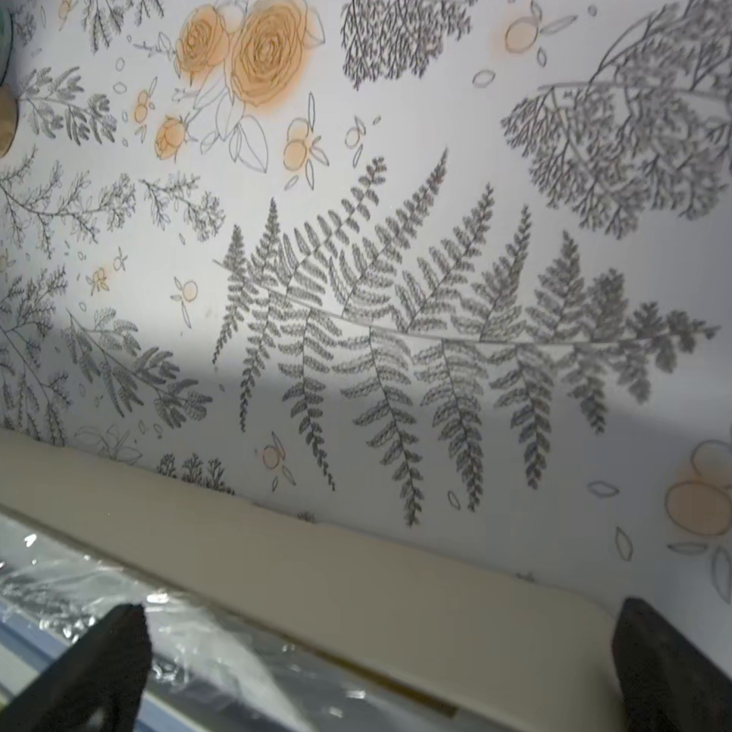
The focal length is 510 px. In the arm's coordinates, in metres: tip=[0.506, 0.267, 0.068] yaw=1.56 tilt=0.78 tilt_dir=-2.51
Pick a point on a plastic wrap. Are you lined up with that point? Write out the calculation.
Plastic wrap: pixel (236, 682)
Spot straight below the gripper: (465, 566)
Gap right in the picture ≈ -0.027 m
Gap up in the picture ≈ -0.012 m
Picture right, in the arm's axes = (cos(yaw), sin(yaw)) = (cos(1.56), sin(1.56)) = (0.011, 1.000)
Picture up, in the arm's axes = (-sin(yaw), cos(yaw)) = (-1.000, 0.011)
Move = gap right · picture right + gap up · picture up = -0.027 · (0.011, 1.000) + (-0.012) · (-1.000, 0.011) = (0.012, -0.027) m
Goal = tip + move = (0.506, 0.267) + (0.012, -0.027) = (0.518, 0.240) m
Length of the move = √(0.012² + (-0.027)²) = 0.030 m
Lined up (within 0.02 m)? 0.030 ≥ 0.02, so no
